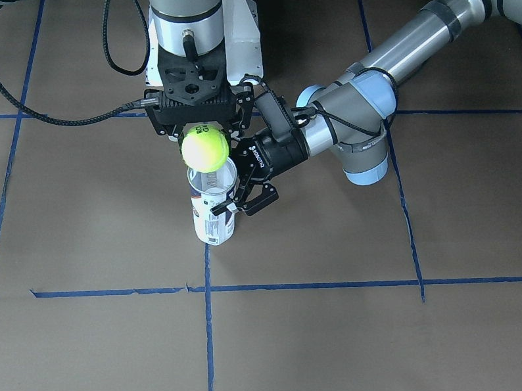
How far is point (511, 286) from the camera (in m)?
0.868
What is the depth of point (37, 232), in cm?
86.5
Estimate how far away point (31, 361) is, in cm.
77.0
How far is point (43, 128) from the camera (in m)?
0.960
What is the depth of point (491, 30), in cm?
114.0
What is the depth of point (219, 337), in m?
0.801
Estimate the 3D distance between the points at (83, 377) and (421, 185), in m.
0.749
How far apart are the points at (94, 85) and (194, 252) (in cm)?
46.4
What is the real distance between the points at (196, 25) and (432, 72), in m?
0.808
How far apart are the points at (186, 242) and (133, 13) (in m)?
0.629
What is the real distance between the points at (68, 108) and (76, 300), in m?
0.435
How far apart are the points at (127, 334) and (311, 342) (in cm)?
32.2
